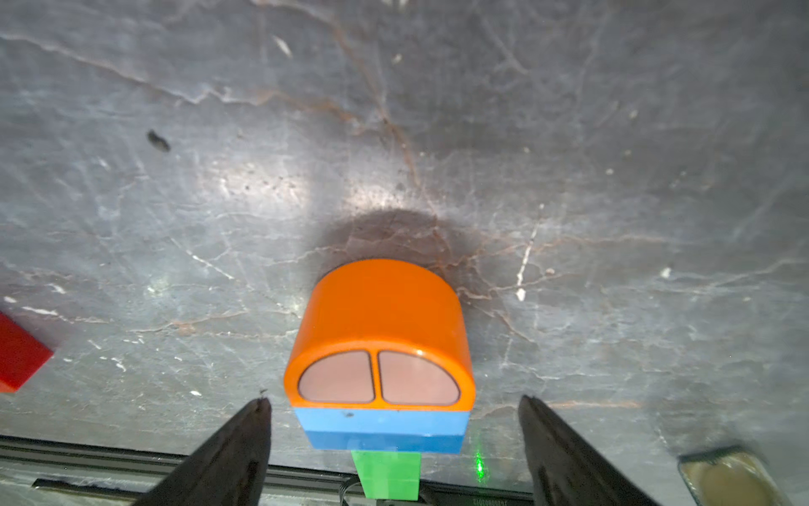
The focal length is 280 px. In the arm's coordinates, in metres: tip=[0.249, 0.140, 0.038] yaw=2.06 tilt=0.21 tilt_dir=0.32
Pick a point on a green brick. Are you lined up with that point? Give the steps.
Green brick: at (389, 471)
Spot straight below the gripper: (398, 407)
Error right in the picture ≈ -0.004 m
Error up in the picture ≈ -0.067 m
Picture right, in the arm's axes = (cos(yaw), sin(yaw)) = (cos(2.06), sin(2.06)) = (-0.470, 0.883)
Picture up, in the arm's axes = (-sin(yaw), cos(yaw)) = (-0.883, -0.470)
Move = error right × picture right + error up × picture up = -0.004 × (-0.470, 0.883) + (-0.067) × (-0.883, -0.470) = (0.061, 0.028) m
New position = tip + move = (0.249, 0.140) + (0.061, 0.028) = (0.310, 0.168) m
Length of the move = √(0.061² + 0.028²) = 0.067 m
Lined up (within 0.02 m)? 0.067 ≥ 0.02, so no
